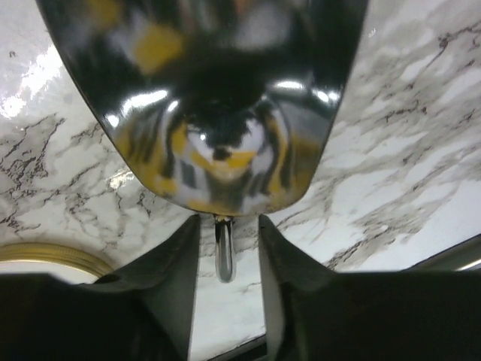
**Question:** I'm aiming for the round jar lid located at x=45, y=256: left or right from here? Use a full sentence.
**Answer:** Aligning the TCP with the round jar lid located at x=45, y=256 requires a shift to the left.

**Question:** Does the hand's line of travel pass the shiny metal spoon located at x=218, y=98 at a distance of 0.05 metres or less?
**Answer:** No.

